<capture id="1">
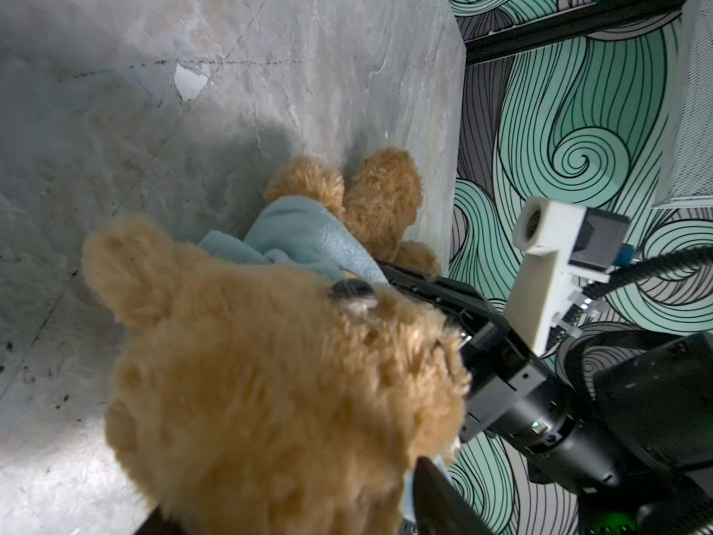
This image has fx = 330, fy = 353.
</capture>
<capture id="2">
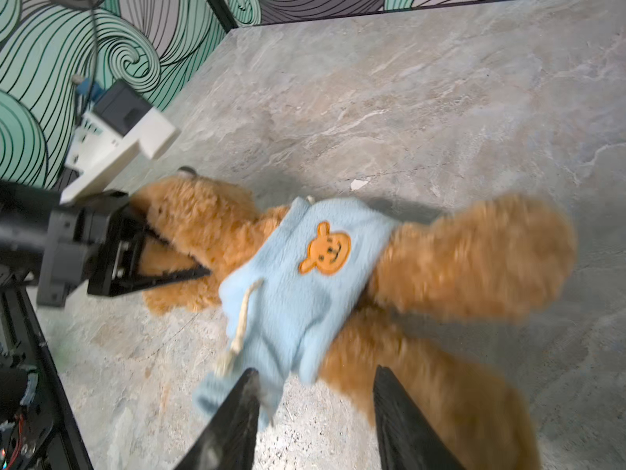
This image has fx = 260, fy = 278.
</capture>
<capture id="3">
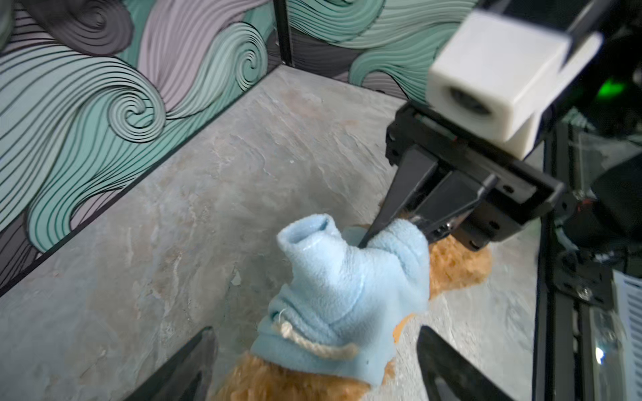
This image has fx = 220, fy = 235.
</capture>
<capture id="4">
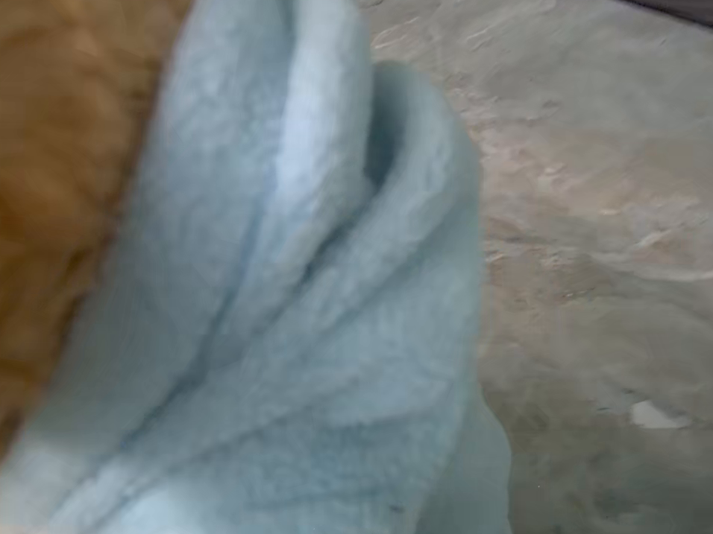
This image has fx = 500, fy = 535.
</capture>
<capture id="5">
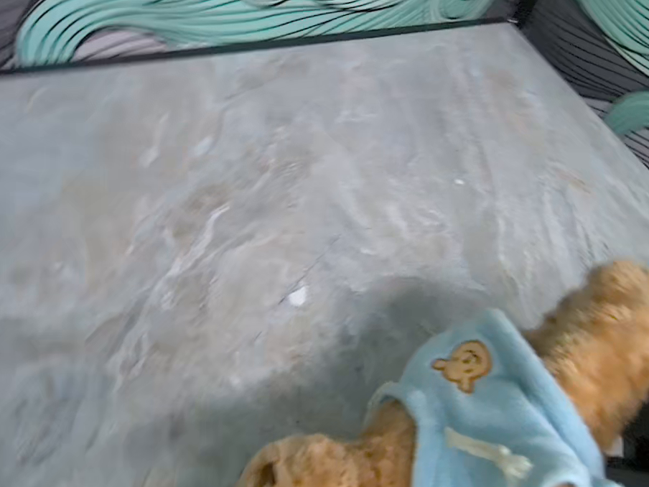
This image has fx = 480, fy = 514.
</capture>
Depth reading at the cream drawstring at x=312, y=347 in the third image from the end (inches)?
4.4
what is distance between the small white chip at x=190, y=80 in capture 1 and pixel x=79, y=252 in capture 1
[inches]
3.8
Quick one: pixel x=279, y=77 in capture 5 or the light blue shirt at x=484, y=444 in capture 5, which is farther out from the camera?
pixel x=279, y=77 in capture 5
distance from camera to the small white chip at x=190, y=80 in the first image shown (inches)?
6.5
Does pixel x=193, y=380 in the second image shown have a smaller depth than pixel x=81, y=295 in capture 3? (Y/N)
Y.
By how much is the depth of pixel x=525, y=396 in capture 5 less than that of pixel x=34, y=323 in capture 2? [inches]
8.3
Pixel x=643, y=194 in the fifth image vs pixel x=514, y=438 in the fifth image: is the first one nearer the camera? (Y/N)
N.
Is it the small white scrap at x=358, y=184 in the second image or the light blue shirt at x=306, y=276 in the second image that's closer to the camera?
light blue shirt
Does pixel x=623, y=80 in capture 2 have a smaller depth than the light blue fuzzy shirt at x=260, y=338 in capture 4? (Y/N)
N.
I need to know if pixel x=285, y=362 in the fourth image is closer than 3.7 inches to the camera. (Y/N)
Y.
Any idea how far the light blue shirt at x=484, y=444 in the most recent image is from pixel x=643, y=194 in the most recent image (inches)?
22.2
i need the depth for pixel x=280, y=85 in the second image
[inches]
18.6
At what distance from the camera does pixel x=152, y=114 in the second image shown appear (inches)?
7.6
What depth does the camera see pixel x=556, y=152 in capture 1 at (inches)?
26.5
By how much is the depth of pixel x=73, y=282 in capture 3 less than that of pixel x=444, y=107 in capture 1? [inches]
8.2
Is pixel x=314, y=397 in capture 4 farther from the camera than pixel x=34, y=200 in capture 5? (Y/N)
N.
